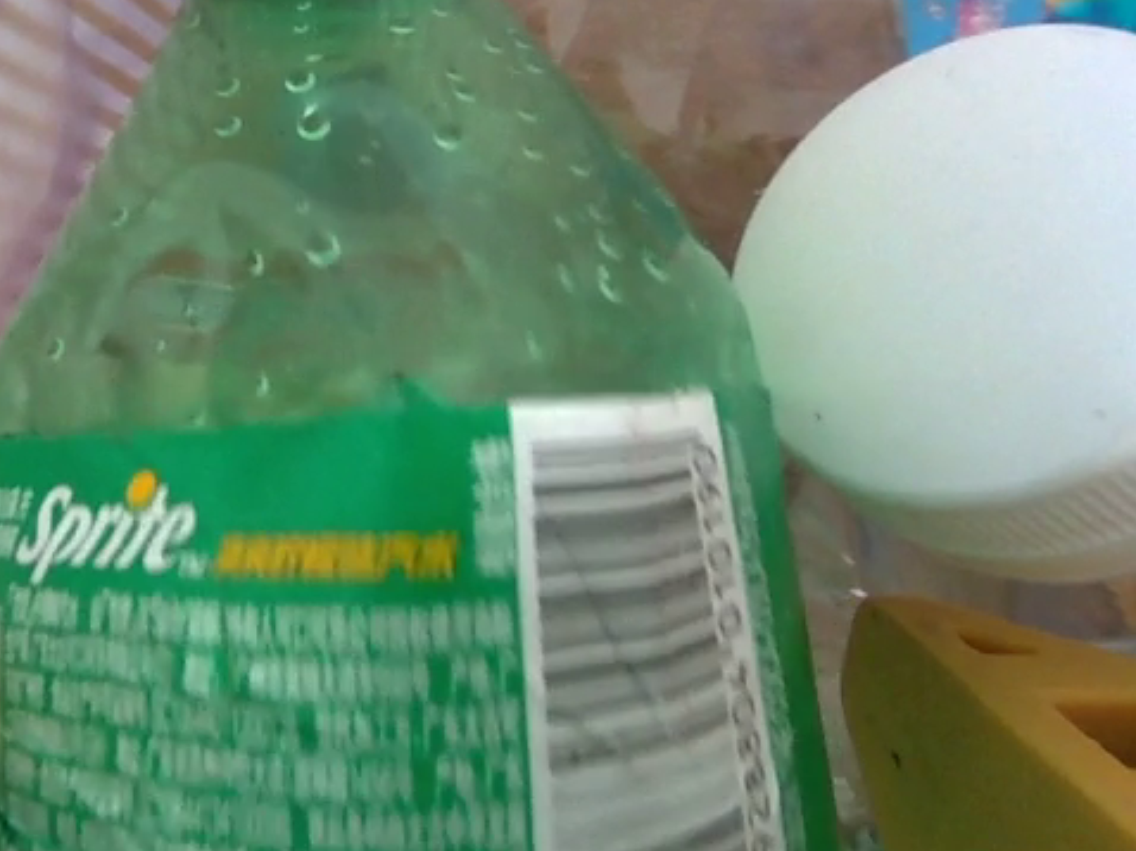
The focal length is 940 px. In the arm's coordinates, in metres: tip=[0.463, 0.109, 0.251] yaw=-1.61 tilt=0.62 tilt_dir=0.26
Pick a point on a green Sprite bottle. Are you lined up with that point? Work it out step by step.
Green Sprite bottle: pixel (383, 329)
Spot straight below the gripper: (484, 650)
Gap right in the picture ~ 0.001 m
Gap up in the picture ~ 0.028 m
Picture right, in the arm's axes = (cos(yaw), sin(yaw)) = (cos(-1.61), sin(-1.61)) = (-0.039, -0.999)
Picture up, in the arm's axes = (-sin(yaw), cos(yaw)) = (0.999, -0.039)
Move = gap right * picture right + gap up * picture up = 0.001 * (-0.039, -0.999) + 0.028 * (0.999, -0.039) = (0.028, -0.002) m
New position = tip + move = (0.463, 0.109) + (0.028, -0.002) = (0.491, 0.107) m
Length of the move = sqrt(0.028**2 + (-0.002)**2) = 0.028 m
Lined up (within 0.02 m)? 0.028 >= 0.02, so no
